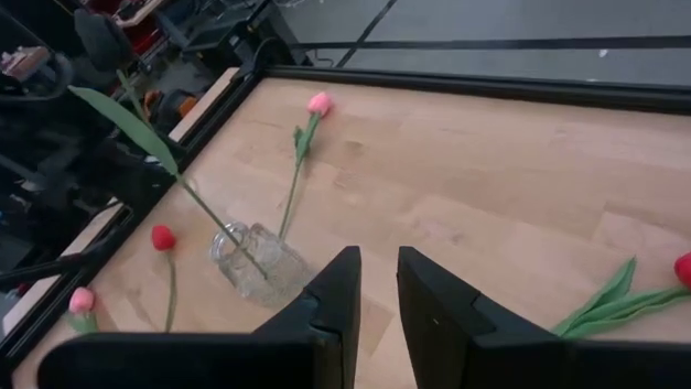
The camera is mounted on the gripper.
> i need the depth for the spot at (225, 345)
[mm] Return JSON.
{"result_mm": 34}
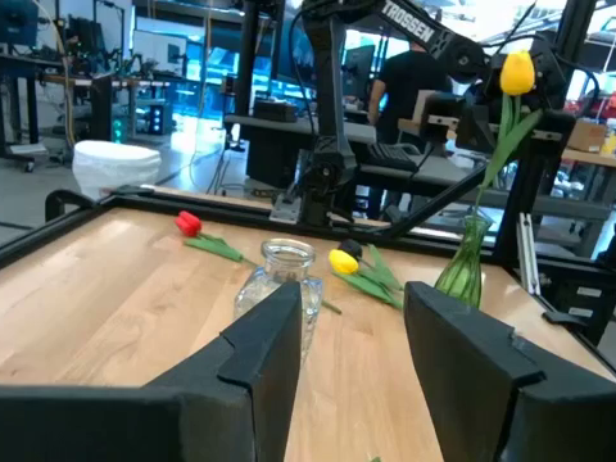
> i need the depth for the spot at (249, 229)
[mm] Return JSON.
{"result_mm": 764}
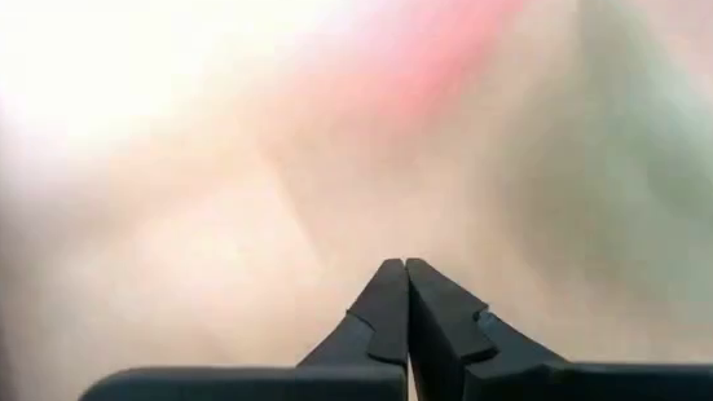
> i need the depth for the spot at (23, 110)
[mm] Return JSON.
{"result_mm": 166}
